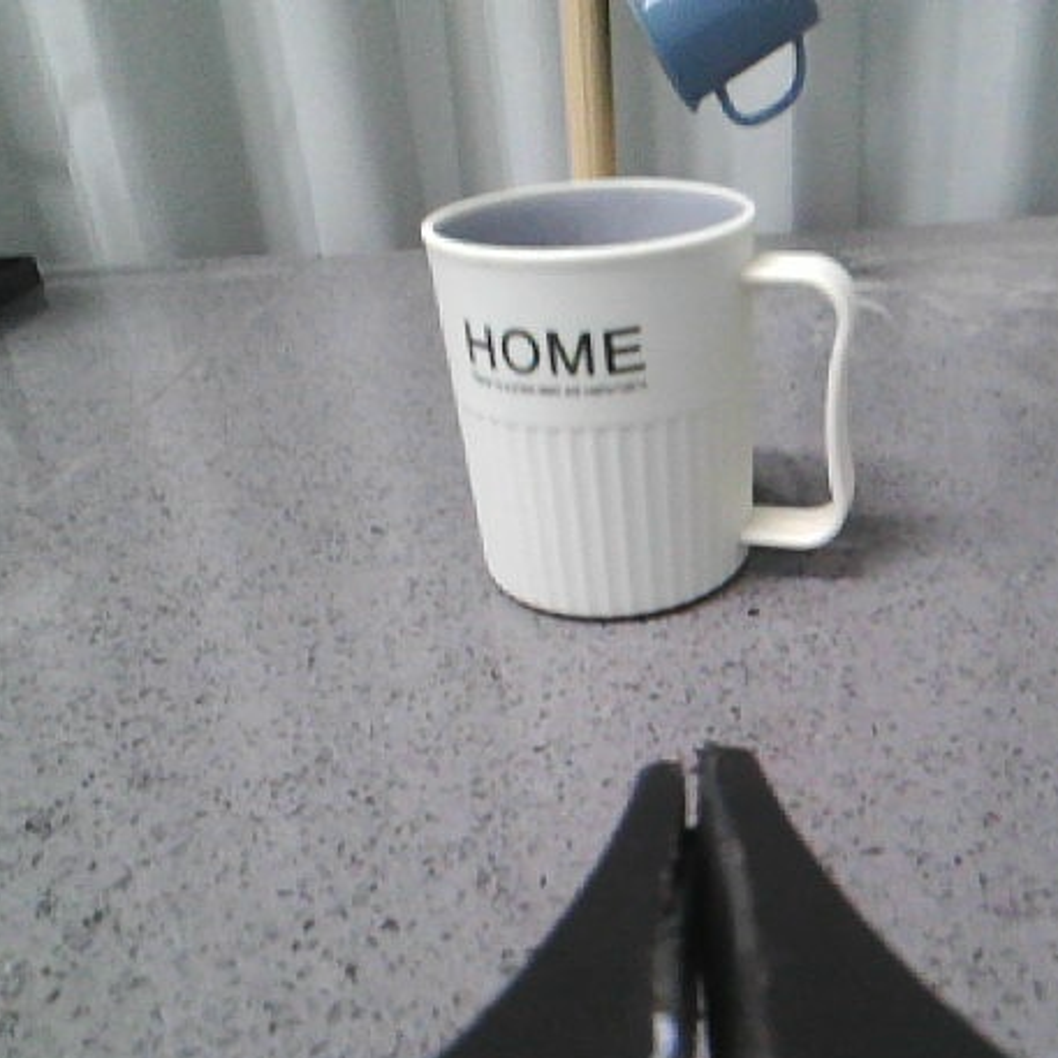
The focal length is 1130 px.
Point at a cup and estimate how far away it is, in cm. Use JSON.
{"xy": [616, 394], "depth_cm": 25.5}
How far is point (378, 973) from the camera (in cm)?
19.3
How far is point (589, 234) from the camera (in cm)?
30.8
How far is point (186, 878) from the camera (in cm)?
21.6
